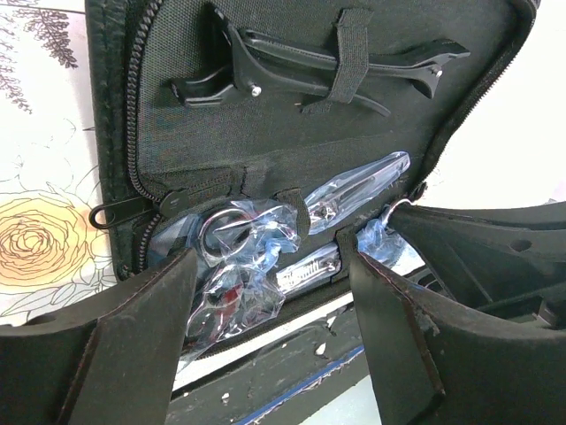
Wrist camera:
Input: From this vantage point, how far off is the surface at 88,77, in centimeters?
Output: Around 10.9 cm.
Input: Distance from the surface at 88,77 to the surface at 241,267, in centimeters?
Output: Around 10.2 cm.
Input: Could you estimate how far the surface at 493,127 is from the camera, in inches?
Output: Around 11.9 in.
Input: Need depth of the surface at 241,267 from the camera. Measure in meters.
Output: Around 0.171 m.
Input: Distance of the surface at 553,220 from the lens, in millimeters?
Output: Around 181 mm.
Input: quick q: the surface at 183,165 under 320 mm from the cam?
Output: Yes.
